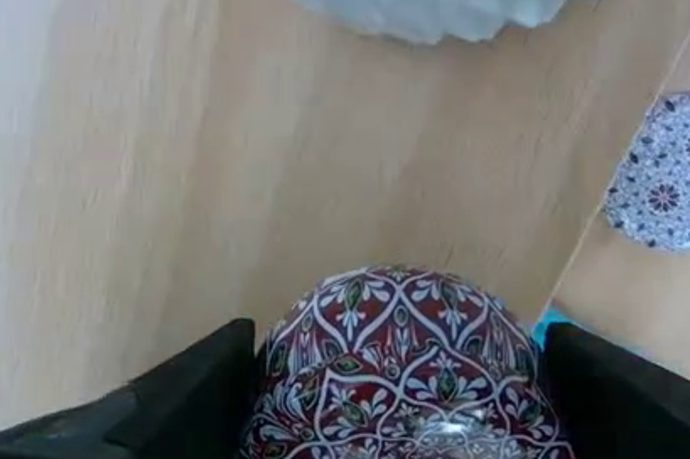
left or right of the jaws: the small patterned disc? right
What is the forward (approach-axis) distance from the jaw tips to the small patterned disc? roughly 4.9 inches
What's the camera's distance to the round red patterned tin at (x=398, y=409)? roughly 3.2 inches
